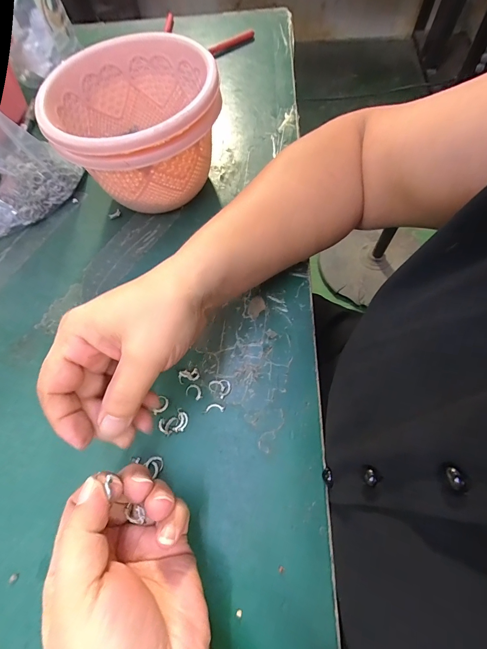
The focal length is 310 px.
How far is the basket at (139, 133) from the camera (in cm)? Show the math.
Edges: (35, 109), (221, 109)
Physical size ~ 17.6 cm
Apparent size = 221 - 35 = 186 px
Depth = focal length * physical size / apparent size = 310 * 17.6 / 186 = 29.3 cm
